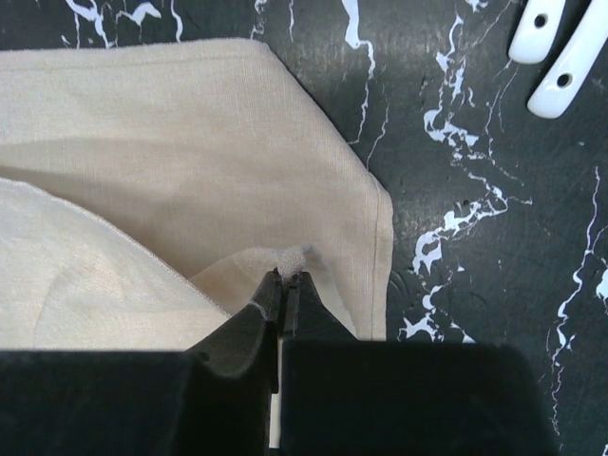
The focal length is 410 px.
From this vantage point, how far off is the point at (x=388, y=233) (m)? 0.236 m
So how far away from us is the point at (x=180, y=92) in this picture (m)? 0.224 m
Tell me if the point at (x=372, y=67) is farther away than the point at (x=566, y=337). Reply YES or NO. NO
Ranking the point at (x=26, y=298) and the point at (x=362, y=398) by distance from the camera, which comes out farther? the point at (x=26, y=298)
